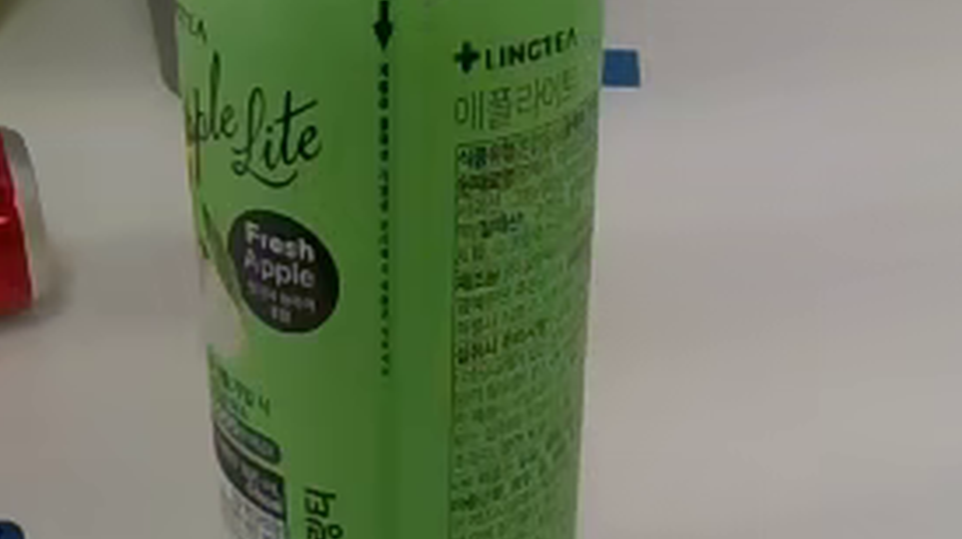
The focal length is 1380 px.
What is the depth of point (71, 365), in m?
0.37
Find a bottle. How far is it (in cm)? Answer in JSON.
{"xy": [386, 33], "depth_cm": 17.3}
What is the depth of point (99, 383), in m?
0.36
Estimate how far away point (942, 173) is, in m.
0.49
